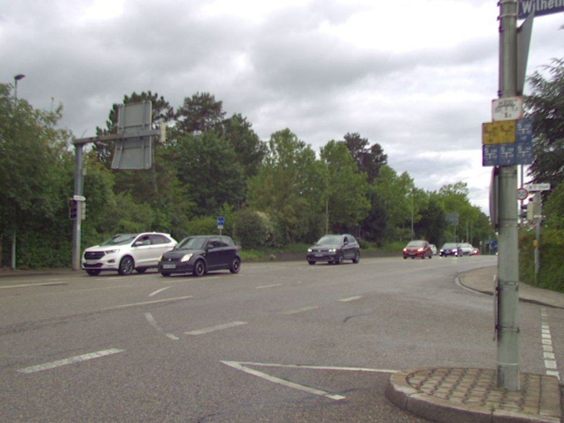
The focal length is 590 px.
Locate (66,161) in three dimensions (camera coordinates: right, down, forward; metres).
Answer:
(-11.69, -2.61, 31.15)

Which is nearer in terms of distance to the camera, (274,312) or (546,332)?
(546,332)

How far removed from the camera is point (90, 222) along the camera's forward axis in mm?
35242

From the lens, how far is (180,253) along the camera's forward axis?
2098 cm

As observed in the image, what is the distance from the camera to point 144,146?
86.6 ft

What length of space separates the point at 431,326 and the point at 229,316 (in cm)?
348

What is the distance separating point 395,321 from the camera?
1043cm

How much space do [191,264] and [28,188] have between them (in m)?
10.0

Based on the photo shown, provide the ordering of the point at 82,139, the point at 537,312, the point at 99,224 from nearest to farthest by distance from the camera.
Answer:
1. the point at 537,312
2. the point at 82,139
3. the point at 99,224

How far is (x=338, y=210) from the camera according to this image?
60.3 m

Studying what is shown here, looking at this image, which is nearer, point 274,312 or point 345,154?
point 274,312

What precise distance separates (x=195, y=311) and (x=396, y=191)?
68.5 meters

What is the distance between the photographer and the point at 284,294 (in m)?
14.5

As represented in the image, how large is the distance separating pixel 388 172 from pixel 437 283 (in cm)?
5900

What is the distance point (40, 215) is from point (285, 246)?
24.4 meters

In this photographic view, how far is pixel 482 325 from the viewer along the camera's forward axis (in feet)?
33.5

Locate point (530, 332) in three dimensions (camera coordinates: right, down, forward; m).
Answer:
(3.97, 1.89, 9.54)

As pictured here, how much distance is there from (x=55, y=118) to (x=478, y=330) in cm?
3038

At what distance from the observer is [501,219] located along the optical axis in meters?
5.35

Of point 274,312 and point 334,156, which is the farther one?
point 334,156

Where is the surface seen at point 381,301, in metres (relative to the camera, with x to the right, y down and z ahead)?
(2.29, 2.02, 13.60)

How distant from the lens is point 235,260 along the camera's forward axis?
23.0 m

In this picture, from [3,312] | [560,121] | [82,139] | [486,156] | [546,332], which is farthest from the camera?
[560,121]
